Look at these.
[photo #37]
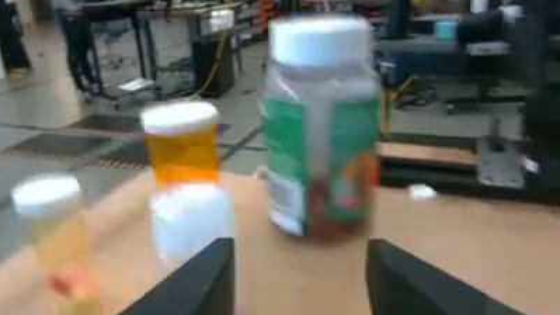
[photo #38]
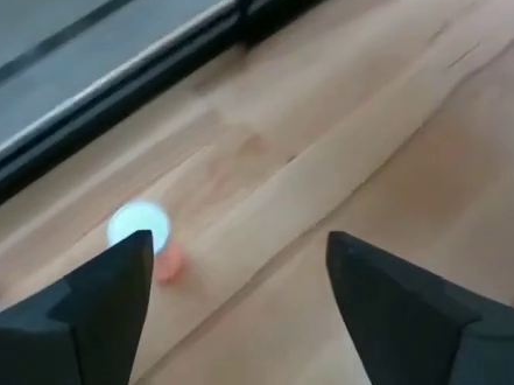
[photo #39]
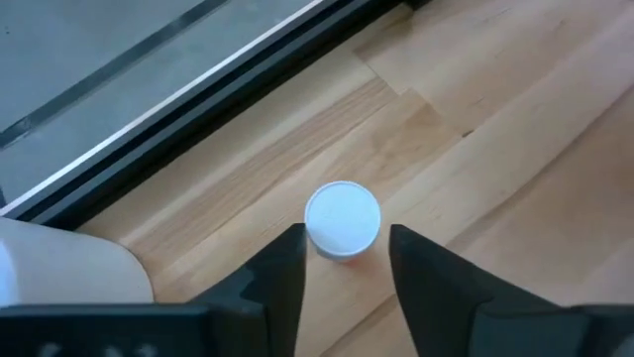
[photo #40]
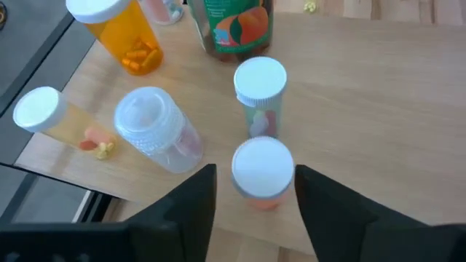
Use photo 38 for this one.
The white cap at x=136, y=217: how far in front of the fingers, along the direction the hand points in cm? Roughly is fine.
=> Approx. 4 cm.
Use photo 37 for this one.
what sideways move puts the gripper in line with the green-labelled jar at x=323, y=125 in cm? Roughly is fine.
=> Best guess: 2 cm to the right.
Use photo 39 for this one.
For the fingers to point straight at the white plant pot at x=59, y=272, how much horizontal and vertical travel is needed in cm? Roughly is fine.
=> The move is 11 cm to the left and 2 cm down.
